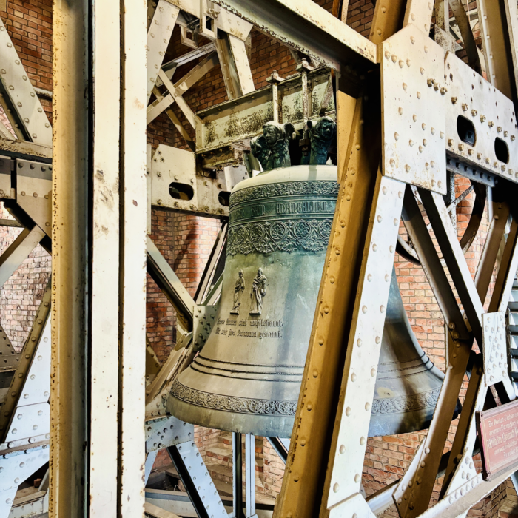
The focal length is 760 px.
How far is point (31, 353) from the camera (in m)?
6.488
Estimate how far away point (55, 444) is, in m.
3.303
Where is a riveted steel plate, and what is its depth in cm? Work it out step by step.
Pixel: (414, 110)
Edge pixels: (408, 26), (419, 186)
Apparent span = √((419 - 408)² + (186 - 26)²) = 160 px
True span ≈ 95.8 cm
Depth = focal length × true span / apparent span = 760 × 95.8 / 160 = 455.1 cm
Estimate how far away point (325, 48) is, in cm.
429.6
